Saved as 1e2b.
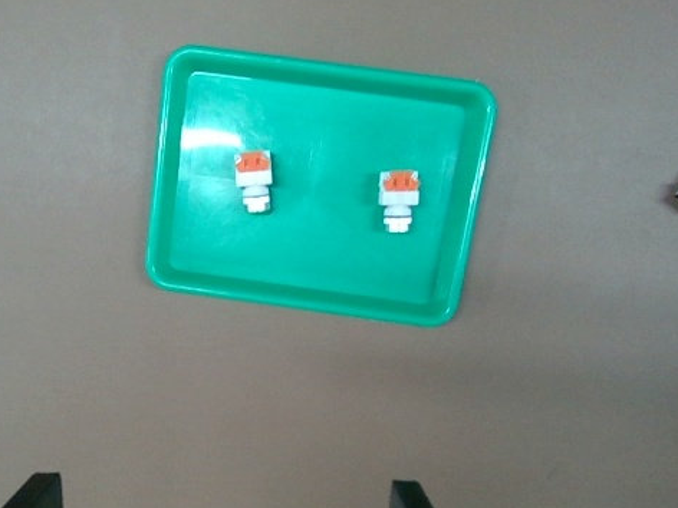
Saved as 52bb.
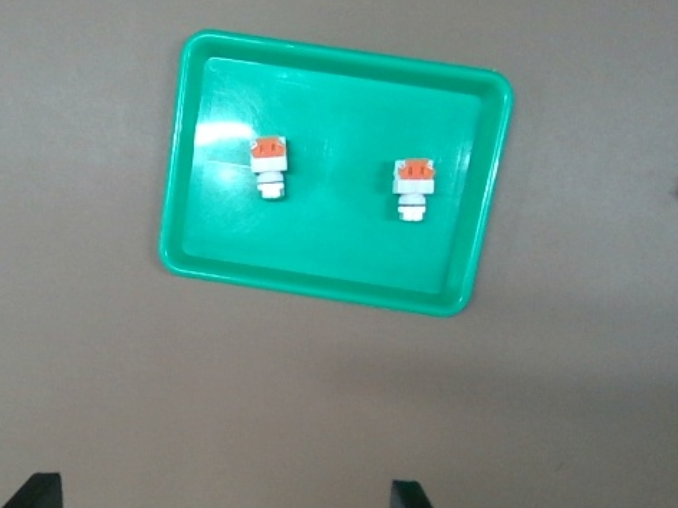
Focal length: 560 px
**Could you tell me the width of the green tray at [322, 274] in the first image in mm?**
337

